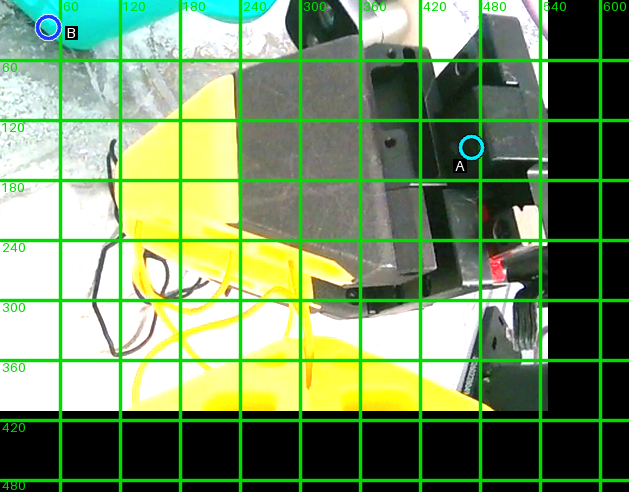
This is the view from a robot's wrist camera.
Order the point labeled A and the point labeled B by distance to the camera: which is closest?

point labeled A

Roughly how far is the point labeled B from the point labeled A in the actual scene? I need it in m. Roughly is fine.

0.19

